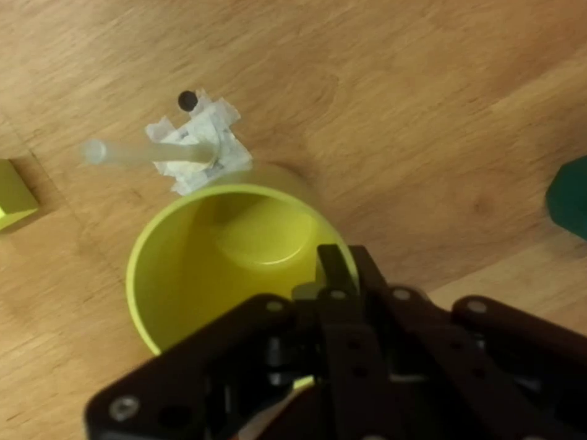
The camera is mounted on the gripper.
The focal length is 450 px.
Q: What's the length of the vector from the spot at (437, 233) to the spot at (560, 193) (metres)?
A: 0.057 m.
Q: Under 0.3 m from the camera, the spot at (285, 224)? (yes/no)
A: Yes.
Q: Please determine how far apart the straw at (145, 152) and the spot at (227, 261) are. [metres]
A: 0.087 m.
